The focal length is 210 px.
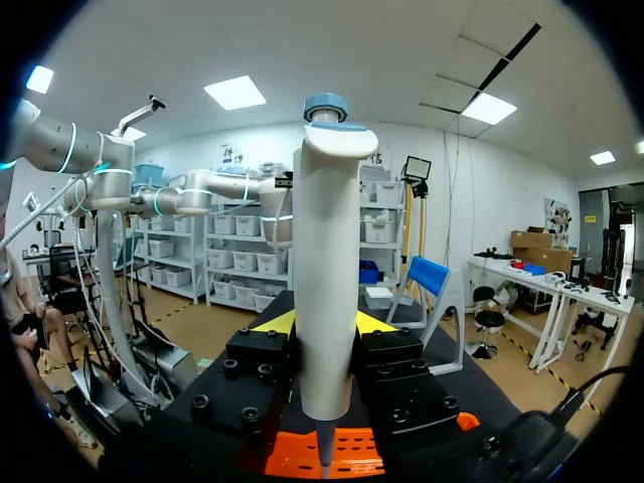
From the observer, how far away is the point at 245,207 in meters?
2.780

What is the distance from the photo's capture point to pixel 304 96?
211.9cm

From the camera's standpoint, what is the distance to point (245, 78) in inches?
65.09

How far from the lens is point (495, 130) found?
6.749 feet

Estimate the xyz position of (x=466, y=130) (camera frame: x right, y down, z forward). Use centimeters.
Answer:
(206.8, -154.7, 235.8)

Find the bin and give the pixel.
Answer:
[352,451]

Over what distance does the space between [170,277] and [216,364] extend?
295.7cm

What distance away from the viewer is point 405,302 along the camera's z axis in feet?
2.923

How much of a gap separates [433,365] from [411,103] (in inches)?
102.90

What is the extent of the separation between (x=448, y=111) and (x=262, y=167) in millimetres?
2419

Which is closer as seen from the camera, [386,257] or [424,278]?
[424,278]

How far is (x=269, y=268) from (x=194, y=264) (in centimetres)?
109.0

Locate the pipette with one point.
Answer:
(324, 273)

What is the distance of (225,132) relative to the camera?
2873mm

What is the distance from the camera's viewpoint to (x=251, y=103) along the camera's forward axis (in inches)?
85.00

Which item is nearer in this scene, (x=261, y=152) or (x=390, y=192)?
(x=390, y=192)

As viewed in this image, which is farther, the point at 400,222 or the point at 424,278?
the point at 400,222

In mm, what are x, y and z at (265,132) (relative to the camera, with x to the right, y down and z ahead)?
(-914, -1529, 2816)

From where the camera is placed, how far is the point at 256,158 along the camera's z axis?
2.830m
